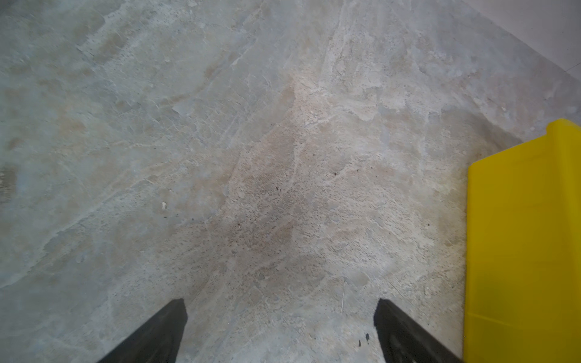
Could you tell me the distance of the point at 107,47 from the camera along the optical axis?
0.162m

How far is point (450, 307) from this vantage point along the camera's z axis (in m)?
0.181

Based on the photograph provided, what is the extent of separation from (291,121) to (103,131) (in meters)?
0.144

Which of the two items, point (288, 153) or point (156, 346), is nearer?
point (156, 346)

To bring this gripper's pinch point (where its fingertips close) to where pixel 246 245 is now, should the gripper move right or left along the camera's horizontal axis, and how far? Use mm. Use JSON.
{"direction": "left", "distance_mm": 27}

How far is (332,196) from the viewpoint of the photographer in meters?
0.178

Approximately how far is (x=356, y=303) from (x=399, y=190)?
106 millimetres

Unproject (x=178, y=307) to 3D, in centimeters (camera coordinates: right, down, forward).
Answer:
(-4.4, 4.7, 8.5)

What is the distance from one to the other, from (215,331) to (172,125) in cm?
14.3

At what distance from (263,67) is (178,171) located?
4.70 inches

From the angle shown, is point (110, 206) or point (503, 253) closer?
point (110, 206)

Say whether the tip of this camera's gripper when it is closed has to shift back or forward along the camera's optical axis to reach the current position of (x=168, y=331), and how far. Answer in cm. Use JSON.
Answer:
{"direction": "back", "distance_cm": 1.8}

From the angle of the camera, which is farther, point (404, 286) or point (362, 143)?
point (362, 143)

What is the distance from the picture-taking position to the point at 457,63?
10.63 inches

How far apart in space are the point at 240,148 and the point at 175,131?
5.1 centimetres

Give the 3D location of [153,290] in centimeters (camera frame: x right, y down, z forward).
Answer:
(-8.5, 6.2, 13.2)

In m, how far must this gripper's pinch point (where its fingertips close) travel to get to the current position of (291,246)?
0.066

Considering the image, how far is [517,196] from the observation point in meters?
0.178

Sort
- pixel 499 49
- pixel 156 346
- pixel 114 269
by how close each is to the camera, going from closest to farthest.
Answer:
pixel 156 346, pixel 114 269, pixel 499 49

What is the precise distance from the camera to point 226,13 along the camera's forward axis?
7.78 inches

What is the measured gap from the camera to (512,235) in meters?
0.174

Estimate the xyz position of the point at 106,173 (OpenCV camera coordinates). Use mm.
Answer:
(-123, -10, 141)

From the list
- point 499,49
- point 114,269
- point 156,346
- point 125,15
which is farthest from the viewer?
point 499,49

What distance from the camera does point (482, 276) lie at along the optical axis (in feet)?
0.605

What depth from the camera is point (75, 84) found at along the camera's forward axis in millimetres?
150

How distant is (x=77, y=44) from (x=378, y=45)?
28.7cm

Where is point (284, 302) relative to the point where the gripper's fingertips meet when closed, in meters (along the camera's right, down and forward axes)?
(0.001, 0.027, 0.055)
